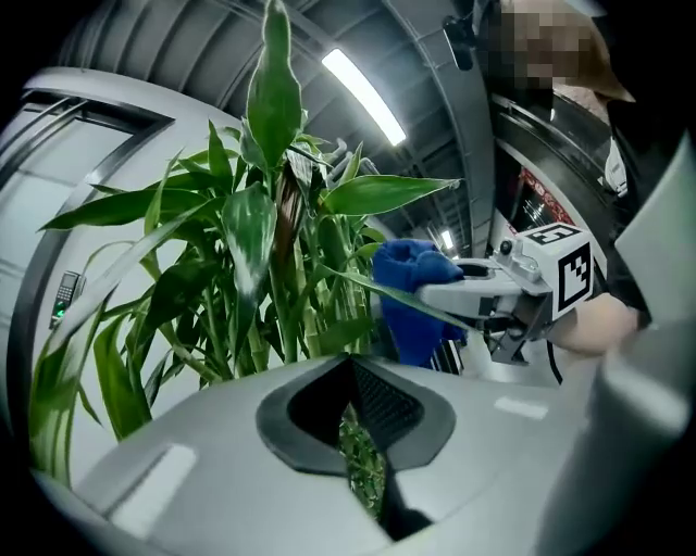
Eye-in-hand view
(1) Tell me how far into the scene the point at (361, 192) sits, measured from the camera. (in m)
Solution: 0.220 meters
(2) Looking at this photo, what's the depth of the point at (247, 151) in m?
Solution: 0.205 meters
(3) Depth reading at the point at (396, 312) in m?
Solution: 0.160 meters
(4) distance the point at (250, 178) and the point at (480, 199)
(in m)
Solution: 3.805 meters
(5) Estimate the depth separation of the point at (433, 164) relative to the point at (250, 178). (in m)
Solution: 1.835 meters
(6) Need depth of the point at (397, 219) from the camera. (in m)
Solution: 3.046 meters
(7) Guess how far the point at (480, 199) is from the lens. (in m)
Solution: 2.498 meters
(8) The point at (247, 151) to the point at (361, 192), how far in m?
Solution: 0.200 meters
